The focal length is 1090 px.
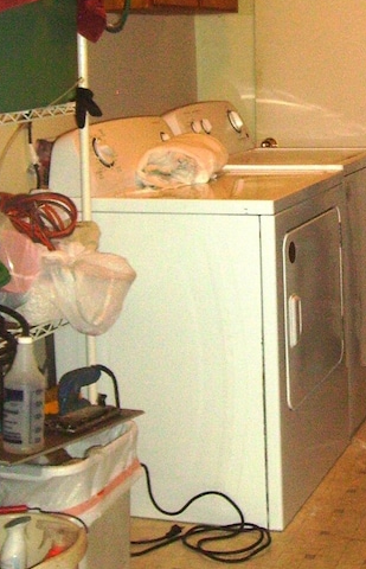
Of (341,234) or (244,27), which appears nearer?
(341,234)

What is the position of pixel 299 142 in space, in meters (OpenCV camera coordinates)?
(0.48, -0.59, 4.50)

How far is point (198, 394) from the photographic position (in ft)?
9.92

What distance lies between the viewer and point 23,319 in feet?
8.00

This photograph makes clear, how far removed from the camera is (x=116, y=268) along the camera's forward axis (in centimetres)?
265

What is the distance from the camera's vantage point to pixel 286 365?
2.97 m

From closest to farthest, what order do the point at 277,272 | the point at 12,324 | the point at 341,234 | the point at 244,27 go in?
the point at 12,324
the point at 277,272
the point at 341,234
the point at 244,27

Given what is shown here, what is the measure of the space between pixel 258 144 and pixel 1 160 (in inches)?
62.9

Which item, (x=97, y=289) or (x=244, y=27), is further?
(x=244, y=27)

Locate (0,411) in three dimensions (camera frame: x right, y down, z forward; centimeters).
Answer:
(-45, 31, 273)

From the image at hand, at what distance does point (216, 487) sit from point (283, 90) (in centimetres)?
204

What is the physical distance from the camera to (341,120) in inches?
175

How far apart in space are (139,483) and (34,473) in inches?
29.1

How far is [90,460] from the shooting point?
2496 mm

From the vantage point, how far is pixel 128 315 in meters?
3.08

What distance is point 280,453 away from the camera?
2948 millimetres

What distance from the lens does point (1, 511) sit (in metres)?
2.36

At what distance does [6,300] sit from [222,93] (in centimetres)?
242

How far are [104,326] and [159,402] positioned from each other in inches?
18.3

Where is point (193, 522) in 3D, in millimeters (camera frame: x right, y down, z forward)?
(31, 658, 3073)

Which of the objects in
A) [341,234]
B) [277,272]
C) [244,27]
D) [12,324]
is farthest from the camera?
[244,27]

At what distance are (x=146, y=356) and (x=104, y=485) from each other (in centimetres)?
57

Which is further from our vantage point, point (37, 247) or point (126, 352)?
point (126, 352)
